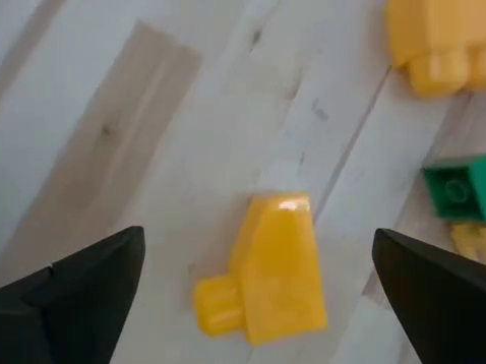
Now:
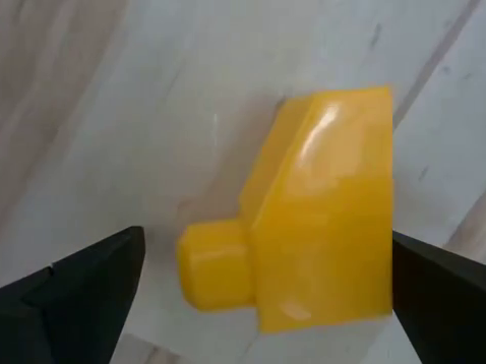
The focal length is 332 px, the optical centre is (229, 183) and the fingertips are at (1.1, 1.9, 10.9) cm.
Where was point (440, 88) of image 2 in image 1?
[346, 183]
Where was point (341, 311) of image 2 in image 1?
[299, 326]
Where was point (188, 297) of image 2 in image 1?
[202, 327]
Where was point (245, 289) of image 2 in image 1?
[238, 318]
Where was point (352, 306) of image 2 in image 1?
[306, 322]
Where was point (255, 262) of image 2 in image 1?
[242, 301]
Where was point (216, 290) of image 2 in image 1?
[219, 321]
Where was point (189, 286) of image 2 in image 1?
[202, 320]
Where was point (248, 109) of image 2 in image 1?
[231, 203]
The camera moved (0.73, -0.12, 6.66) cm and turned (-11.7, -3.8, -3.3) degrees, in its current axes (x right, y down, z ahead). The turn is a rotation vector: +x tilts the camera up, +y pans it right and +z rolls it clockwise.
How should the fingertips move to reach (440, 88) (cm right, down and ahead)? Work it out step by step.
Match in image 1: (346, 183)
Lens distortion: small
With the camera's turn undone = (346, 183) rotated by (11.7, 3.8, 3.3) degrees = (376, 121)
Disparity in x = 376 − 440 = -64 px
Pixels from centre = 376 − 229 = 147 px
Depth = (focal length × move right − pixels from centre × move ahead) ÷ disparity = (332 × 0.73 − 147 × 6.66) ÷ (-64) = (242.36 − 979.02) ÷ (-64) = -736.66 ÷ (-64) = 11.5 cm
Right of the camera = (x − centre x) × depth ÷ focal length = (440 − 229) × 11.5 ÷ 332 = 7.3 cm
Down from the camera = (y − centre y) × depth ÷ focal length = (88 − 183) × 11.5 ÷ 332 = -3.3 cm
From the fingertips = (right, down, depth) − fingertips = (7.3, -3.3, 11.5) − (1.1, 1.9, 10.9) = (6.2, -5.2, 0.6) cm
Would closing now pinch that exact spot? no
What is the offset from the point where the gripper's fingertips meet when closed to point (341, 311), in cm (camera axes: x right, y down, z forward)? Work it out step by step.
Match in image 1: (299, 326)
Lens distortion: small
With the camera's turn undone = (299, 326) rotated by (11.7, 3.8, 3.3) degrees = (311, 257)
Disparity in y = 257 − 311 = -54 px
Pixels from centre = 257 − 183 = 74 px
Depth = (focal length × move down − pixels from centre × move ahead) ÷ disparity = (332 × (-0.12) − 74 × 6.66) ÷ (-54) = (-39.84 − 492.84) ÷ (-54) = -532.68 ÷ (-54) = 9.9 cm
Right of the camera = (x − centre x) × depth ÷ focal length = (341 − 229) × 9.9 ÷ 332 = 3.3 cm
Down from the camera = (y − centre y) × depth ÷ focal length = (311 − 183) × 9.9 ÷ 332 = 3.8 cm
From the fingertips = (right, down, depth) − fingertips = (3.3, 3.8, 9.9) − (1.1, 1.9, 10.9) = (2.2, 1.9, -1.0) cm
Would closing now pinch that exact spot? maybe
